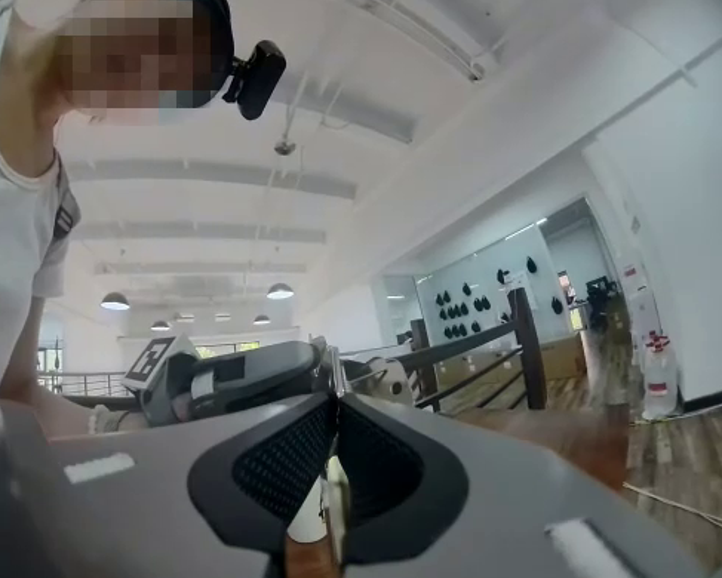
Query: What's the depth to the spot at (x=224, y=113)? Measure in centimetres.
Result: Depth: 189.6 cm.
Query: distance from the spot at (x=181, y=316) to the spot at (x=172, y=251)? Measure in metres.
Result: Close to 2.540 m.
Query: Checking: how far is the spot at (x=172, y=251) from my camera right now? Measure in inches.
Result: Looks like 153.3 in.
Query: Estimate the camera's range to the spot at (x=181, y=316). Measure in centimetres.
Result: Looks like 541.6 cm.
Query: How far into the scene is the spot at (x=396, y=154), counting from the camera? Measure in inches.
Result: Close to 116.8 in.
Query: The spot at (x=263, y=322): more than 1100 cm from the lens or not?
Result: No
